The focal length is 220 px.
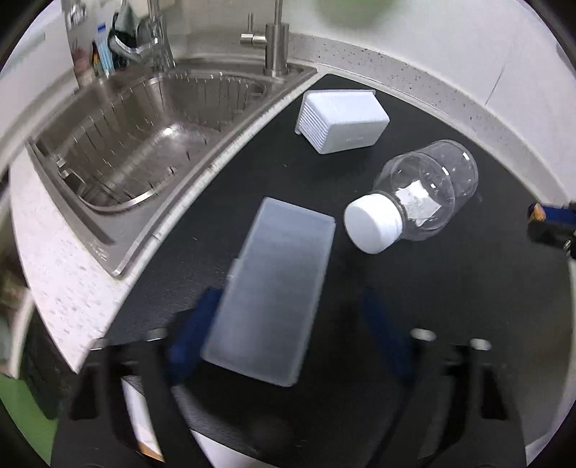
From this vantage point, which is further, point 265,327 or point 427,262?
point 427,262

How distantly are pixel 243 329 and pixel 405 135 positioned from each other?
0.259m

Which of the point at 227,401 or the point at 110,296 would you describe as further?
the point at 110,296

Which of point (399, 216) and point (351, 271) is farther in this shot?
point (351, 271)

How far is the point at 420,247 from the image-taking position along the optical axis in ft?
0.480

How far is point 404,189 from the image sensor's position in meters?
0.110

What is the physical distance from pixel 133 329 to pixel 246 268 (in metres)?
0.087

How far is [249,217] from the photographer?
150 millimetres

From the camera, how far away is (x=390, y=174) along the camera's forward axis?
0.389 ft

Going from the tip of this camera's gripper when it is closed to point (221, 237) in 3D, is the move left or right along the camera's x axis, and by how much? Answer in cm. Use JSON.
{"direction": "left", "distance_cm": 4.3}

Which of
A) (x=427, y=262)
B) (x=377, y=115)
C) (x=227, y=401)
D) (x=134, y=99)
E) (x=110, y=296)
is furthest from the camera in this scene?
(x=134, y=99)

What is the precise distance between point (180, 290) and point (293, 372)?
0.269 ft

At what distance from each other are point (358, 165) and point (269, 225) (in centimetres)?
10.4

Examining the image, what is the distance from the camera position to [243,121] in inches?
7.94

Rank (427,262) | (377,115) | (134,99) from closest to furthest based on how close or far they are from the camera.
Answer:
(427,262)
(377,115)
(134,99)

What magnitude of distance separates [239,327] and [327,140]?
14.9 centimetres

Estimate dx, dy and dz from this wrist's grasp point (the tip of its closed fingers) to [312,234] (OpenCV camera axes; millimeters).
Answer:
(16, -34, 6)

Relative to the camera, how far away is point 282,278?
0.122m

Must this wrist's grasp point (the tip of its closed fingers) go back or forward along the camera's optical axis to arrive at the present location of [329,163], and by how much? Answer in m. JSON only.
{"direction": "forward", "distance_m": 0.050}

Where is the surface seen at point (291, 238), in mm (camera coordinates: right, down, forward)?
(2, 3, 133)

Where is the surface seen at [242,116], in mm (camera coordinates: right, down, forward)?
(-49, -125, 209)

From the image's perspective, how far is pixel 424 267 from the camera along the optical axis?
0.138m

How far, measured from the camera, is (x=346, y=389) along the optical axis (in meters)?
0.099

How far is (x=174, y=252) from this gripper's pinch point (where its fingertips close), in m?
0.078

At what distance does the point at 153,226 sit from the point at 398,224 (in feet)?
0.521

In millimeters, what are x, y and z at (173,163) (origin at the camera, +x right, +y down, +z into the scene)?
(-229, -140, 387)

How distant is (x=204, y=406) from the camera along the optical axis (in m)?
0.089
